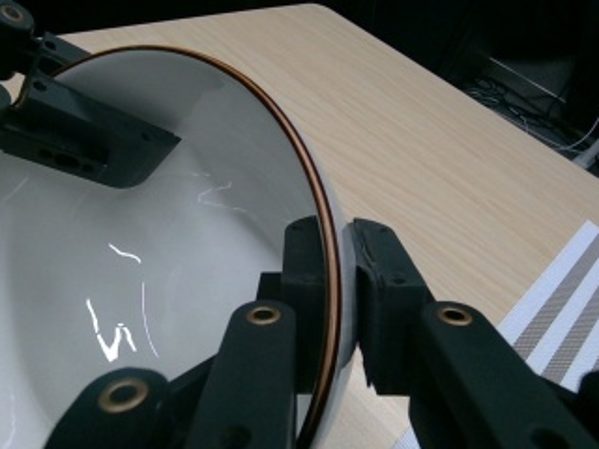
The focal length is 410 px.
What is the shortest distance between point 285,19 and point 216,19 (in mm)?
97

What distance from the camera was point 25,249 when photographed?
0.477ft

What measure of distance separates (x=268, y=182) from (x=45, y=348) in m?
0.10

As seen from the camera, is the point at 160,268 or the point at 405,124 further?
the point at 405,124

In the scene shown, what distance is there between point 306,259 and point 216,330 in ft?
0.24

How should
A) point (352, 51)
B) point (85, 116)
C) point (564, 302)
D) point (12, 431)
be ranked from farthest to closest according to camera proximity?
point (352, 51) > point (564, 302) > point (12, 431) > point (85, 116)

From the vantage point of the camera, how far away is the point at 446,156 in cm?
40.1

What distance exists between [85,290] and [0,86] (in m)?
0.08

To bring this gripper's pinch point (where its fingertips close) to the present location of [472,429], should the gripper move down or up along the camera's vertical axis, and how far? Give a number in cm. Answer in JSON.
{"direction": "down", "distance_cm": 1.9}

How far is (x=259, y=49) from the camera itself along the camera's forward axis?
1.496 feet

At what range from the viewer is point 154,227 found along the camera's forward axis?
0.15 metres

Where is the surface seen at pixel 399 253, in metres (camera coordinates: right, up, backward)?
(0.021, -0.006, -0.083)

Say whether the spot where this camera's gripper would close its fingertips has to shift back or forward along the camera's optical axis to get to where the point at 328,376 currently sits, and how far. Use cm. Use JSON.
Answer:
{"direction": "back", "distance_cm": 4.3}

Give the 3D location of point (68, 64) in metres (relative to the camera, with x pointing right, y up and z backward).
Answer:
(-0.062, 0.043, -0.108)

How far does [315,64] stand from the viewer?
0.47m

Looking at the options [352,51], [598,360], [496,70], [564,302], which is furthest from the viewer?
[496,70]

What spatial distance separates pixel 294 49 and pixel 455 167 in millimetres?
233

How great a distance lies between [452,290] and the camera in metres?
0.28

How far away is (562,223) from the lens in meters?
0.37

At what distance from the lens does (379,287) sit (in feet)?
0.24

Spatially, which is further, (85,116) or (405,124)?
(405,124)

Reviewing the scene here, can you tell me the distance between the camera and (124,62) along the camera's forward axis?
0.09 m

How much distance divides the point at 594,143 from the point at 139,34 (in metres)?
2.00

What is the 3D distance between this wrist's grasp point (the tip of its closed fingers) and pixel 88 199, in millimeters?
96

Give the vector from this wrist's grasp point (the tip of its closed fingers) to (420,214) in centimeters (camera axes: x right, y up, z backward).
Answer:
(9.0, 1.5, -22.0)

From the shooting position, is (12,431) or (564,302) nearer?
(12,431)

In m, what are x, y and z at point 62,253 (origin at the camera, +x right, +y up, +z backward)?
(-0.090, -0.011, -0.154)
